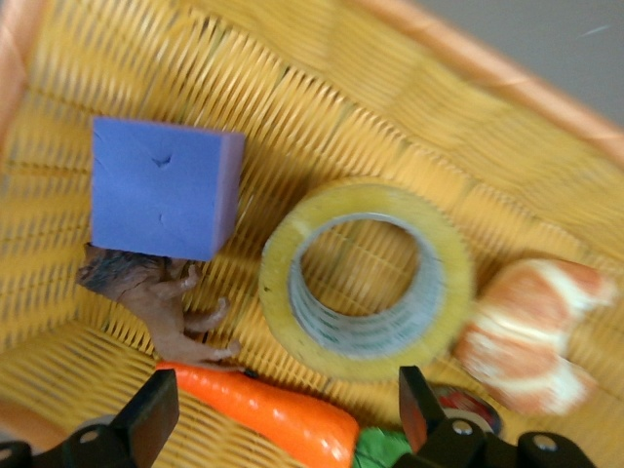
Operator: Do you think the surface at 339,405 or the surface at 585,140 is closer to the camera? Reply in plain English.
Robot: That would be the surface at 585,140.
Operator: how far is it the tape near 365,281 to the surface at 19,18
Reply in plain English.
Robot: ~0.208 metres
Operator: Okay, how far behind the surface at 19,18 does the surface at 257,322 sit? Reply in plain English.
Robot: 0.092 metres more distance.
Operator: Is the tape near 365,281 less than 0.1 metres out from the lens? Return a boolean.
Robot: False
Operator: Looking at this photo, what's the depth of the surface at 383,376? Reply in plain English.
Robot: It's roughly 0.201 metres from the lens.
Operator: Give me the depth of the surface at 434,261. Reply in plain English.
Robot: Looks like 0.190 metres.
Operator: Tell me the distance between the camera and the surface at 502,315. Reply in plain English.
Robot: 0.201 metres.
